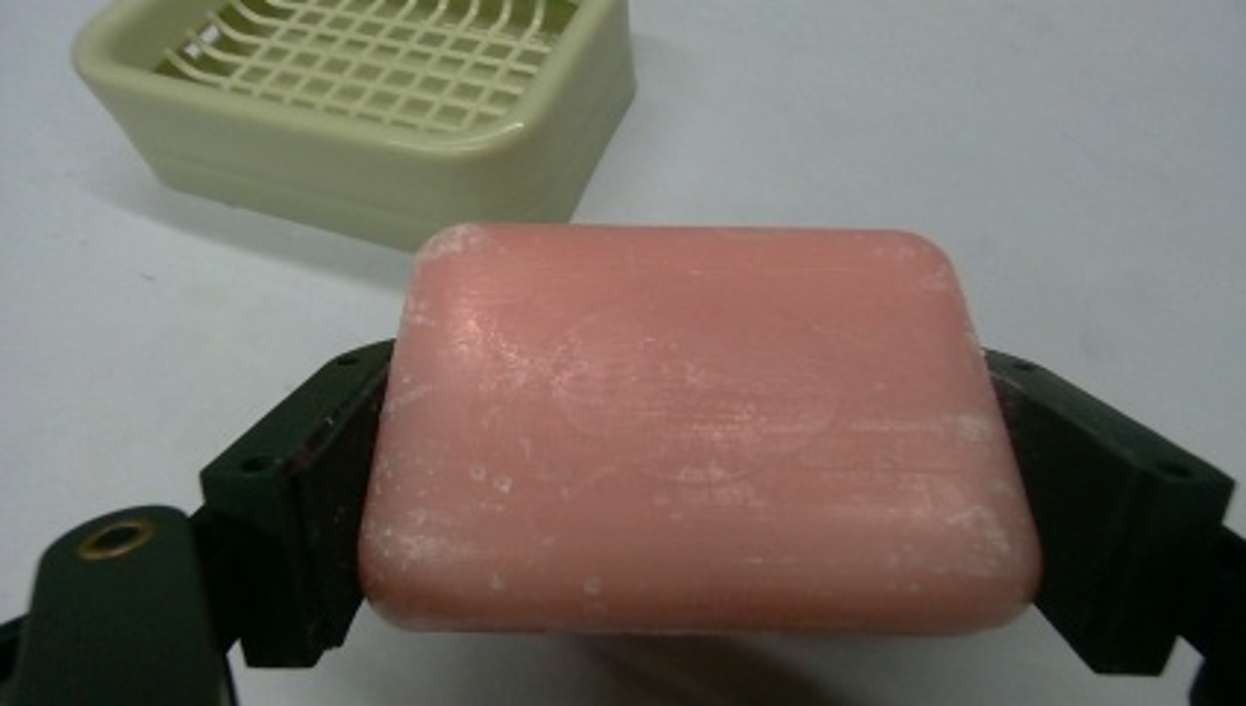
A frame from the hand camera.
<question>Am I right that the pink soap bar seen at x=694, y=448 is wider than 30 mm? (Y/N)</question>
<answer>Y.</answer>
<question>Along its longest axis, how long is the pink soap bar seen at x=694, y=448, in millimetres? Roughly is fine.</question>
<answer>70 mm.</answer>
<question>In terms of distance to the camera, which is greater: the soap dish seen at x=336, y=86 or the pink soap bar seen at x=694, y=448?</question>
<answer>The soap dish.</answer>
